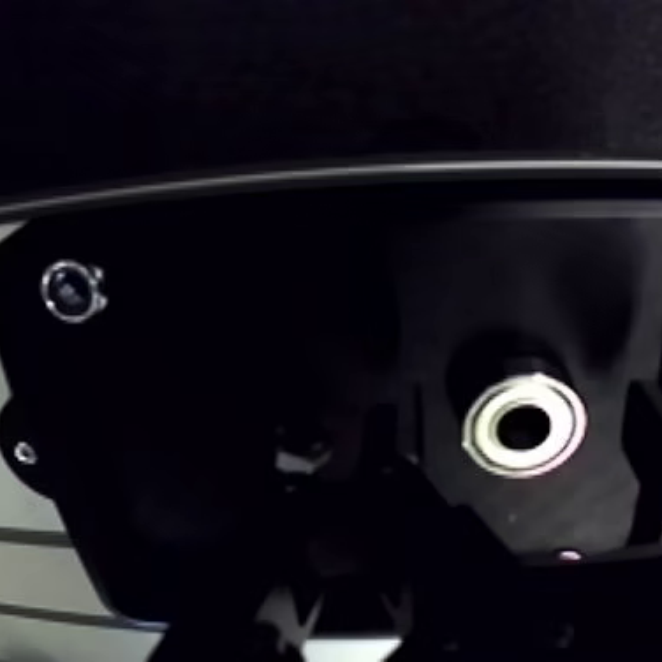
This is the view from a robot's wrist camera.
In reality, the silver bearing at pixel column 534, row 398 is 33 mm wide.
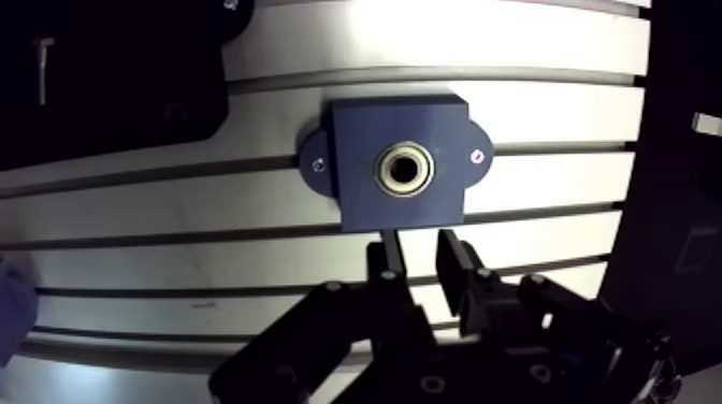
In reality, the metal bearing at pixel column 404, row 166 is 32 mm wide.
